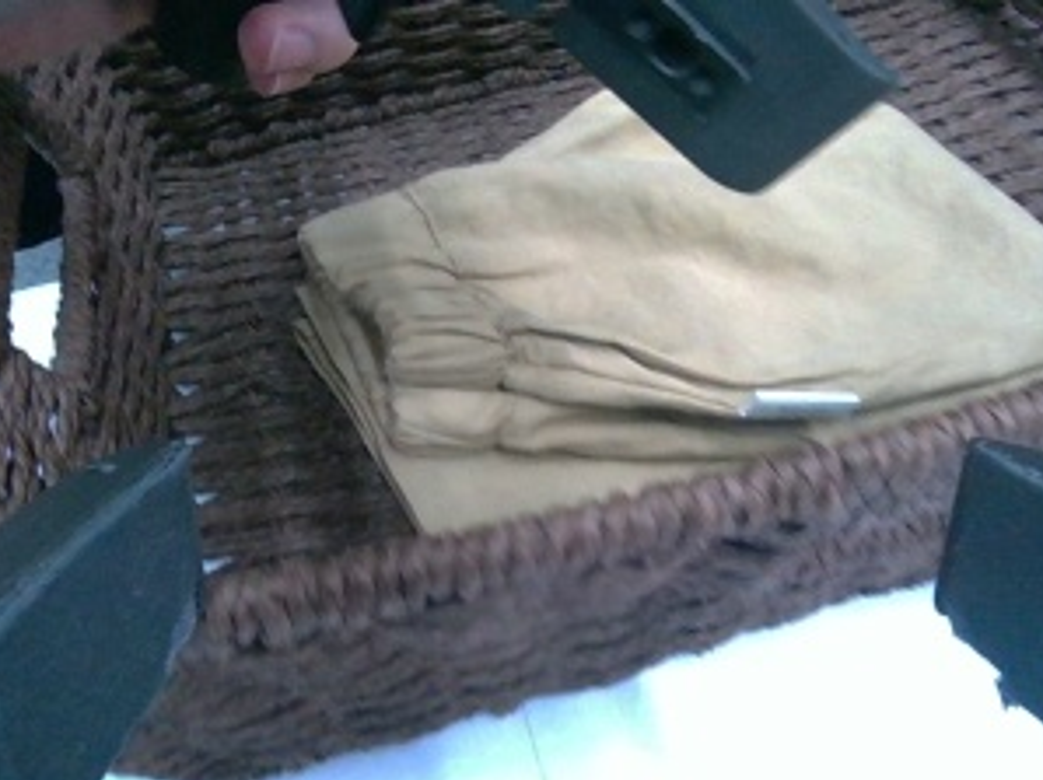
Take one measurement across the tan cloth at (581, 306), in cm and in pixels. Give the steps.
True size ≈ 22.6 cm
Endpoints: (328, 380), (990, 188)
Apparent size = √((990 − 328)² + (380 − 188)²) = 689 px
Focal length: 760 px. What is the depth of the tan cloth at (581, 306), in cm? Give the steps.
Distance = focal length × true size ÷ apparent size = 760 × 22.6 ÷ 689 = 24.9 cm
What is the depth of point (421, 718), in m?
0.19
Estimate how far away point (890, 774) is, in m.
0.19
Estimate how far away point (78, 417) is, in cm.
18.4
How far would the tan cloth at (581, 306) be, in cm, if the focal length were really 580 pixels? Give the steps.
Distance = focal length × true size ÷ apparent size = 580 × 22.6 ÷ 689 = 19.0 cm
